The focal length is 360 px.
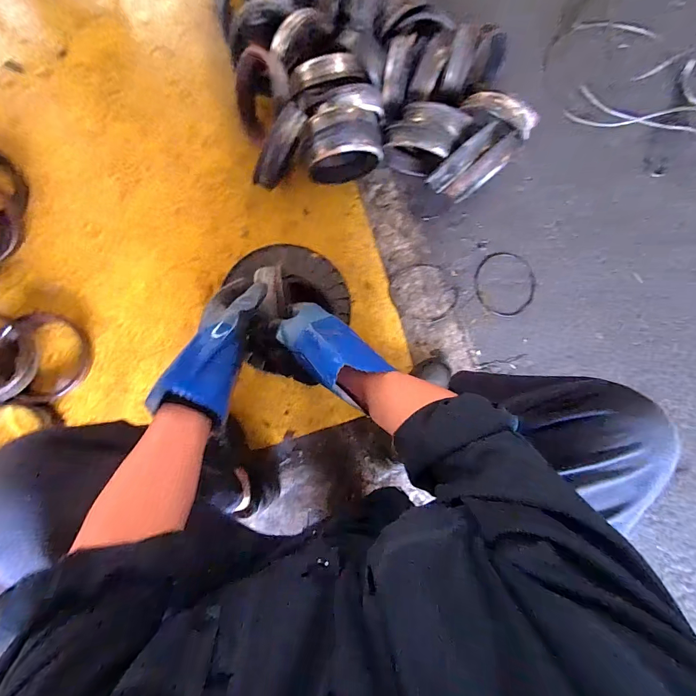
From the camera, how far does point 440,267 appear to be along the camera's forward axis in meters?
0.816

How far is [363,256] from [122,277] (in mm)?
501

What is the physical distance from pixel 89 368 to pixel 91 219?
30.5cm

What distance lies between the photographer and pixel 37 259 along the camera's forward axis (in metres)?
0.710

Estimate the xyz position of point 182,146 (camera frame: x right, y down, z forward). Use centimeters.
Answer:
(-36.0, -43.9, 77.6)

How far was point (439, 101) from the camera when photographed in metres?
0.750

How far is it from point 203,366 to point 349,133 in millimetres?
544

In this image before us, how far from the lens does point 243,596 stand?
0.944ft

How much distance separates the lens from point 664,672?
0.160 meters

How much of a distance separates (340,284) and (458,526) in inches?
19.74

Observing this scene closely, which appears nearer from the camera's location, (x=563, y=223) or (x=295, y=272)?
(x=295, y=272)

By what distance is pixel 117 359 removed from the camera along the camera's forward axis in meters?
0.709

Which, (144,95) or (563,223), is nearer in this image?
(144,95)

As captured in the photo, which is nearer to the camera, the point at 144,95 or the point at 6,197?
the point at 6,197

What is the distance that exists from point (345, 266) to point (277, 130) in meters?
0.285

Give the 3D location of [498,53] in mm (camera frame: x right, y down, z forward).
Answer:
(338, -661, 799)

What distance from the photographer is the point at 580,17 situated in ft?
2.853

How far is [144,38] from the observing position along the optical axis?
808 millimetres

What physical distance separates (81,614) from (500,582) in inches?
10.69

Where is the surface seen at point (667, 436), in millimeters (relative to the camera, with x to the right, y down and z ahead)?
(332, 92, 370)

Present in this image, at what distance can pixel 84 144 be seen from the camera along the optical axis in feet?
2.462
